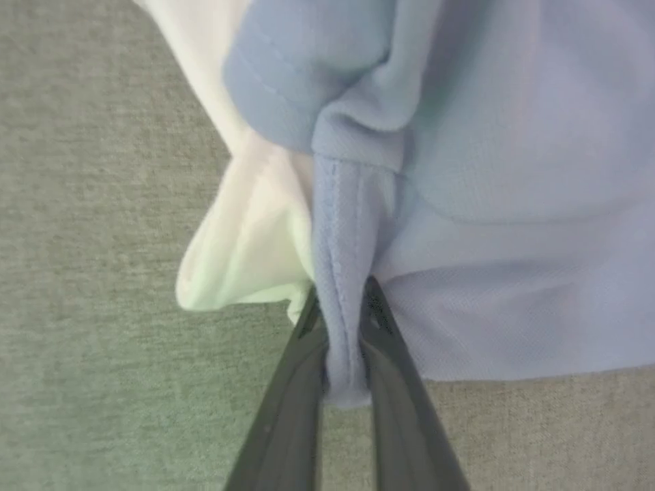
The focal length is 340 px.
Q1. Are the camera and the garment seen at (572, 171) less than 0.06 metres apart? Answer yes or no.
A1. No.

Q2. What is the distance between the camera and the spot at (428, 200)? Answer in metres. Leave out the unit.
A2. 0.090

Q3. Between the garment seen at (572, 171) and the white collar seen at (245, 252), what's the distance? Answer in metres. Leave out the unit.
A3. 0.096

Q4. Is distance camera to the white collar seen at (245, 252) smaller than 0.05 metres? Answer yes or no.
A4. No.

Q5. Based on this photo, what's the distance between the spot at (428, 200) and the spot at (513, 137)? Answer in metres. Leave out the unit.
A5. 0.029

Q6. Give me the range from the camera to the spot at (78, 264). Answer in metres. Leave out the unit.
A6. 0.089

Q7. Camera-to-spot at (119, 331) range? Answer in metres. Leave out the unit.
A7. 0.092

